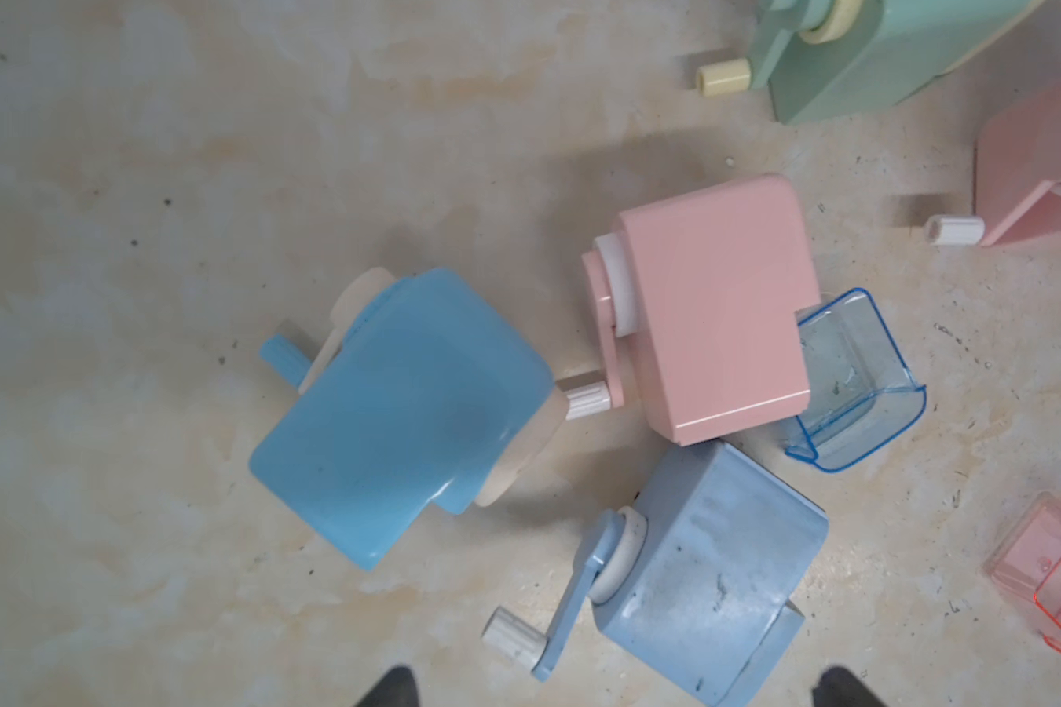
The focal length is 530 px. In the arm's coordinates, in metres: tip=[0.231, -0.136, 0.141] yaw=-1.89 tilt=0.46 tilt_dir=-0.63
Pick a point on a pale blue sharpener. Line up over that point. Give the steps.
Pale blue sharpener: pixel (393, 437)
Spot straight below the gripper: (558, 503)
Gap right in the image ≈ -0.052 m
Gap up in the image ≈ 0.034 m
Image right, in the arm's axes = (cos(yaw), sin(yaw)) = (cos(-1.89), sin(-1.89)) = (-0.314, -0.949)
Image up, in the arm's axes = (-sin(yaw), cos(yaw)) = (0.949, -0.314)
Move = gap right × image right + gap up × image up = -0.052 × (-0.314, -0.949) + 0.034 × (0.949, -0.314) = (0.049, 0.039) m
Goal = tip + move = (0.231, -0.136) + (0.049, 0.039) = (0.280, -0.097) m
Length of the move = √(0.049² + 0.039²) = 0.063 m
Lined up already (within 0.02 m)? 0.063 ≥ 0.02, so no
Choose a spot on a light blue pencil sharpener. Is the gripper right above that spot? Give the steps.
Light blue pencil sharpener: pixel (692, 564)
Spot straight below the gripper: (558, 503)
Gap right in the image ≈ 0.039 m
Gap up in the image ≈ -0.007 m
Image right, in the arm's axes = (cos(yaw), sin(yaw)) = (cos(-1.89), sin(-1.89)) = (-0.314, -0.949)
Image up, in the arm's axes = (-sin(yaw), cos(yaw)) = (0.949, -0.314)
Move = gap right × image right + gap up × image up = 0.039 × (-0.314, -0.949) + (-0.007) × (0.949, -0.314) = (-0.019, -0.035) m
Goal = tip + move = (0.231, -0.136) + (-0.019, -0.035) = (0.212, -0.171) m
Length of the move = √((-0.019)² + (-0.035)²) = 0.040 m
Lined up (within 0.02 m)? 0.040 ≥ 0.02, so no
